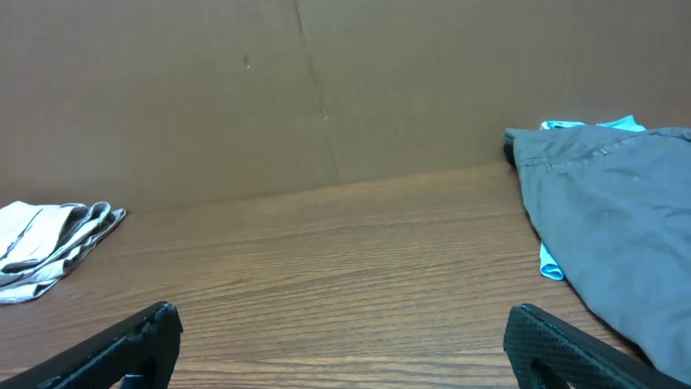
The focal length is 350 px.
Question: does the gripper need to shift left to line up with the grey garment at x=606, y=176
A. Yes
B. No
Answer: B

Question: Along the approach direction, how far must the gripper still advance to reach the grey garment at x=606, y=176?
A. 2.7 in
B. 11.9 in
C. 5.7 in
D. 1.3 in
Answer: B

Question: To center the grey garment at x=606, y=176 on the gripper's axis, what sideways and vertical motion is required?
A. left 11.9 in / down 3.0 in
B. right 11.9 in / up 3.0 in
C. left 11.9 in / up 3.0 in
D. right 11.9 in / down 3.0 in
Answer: D

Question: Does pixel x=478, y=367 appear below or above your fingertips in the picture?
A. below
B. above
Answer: A

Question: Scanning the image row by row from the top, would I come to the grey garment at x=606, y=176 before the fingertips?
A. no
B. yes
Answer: B

